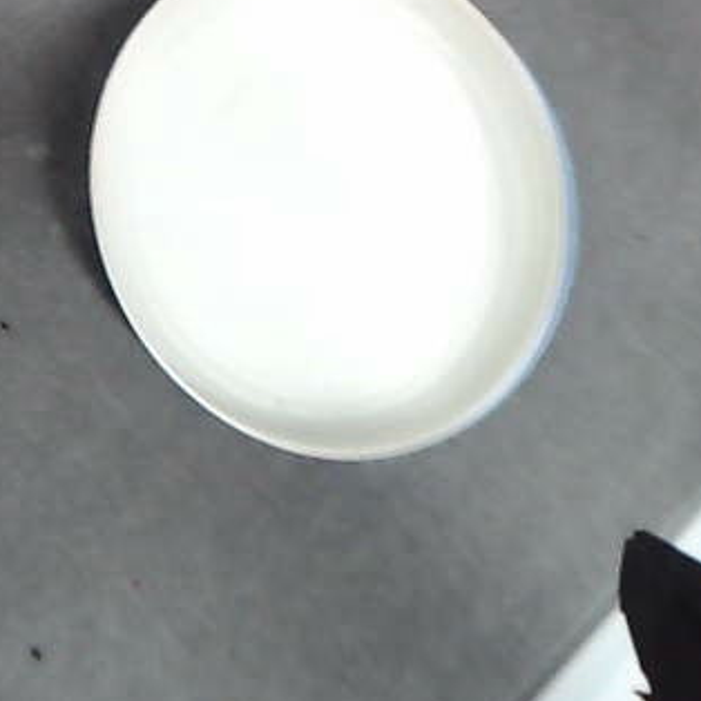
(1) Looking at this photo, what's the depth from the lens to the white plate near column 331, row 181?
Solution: 41.4 centimeters
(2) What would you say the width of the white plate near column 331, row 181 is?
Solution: 20.4 centimeters
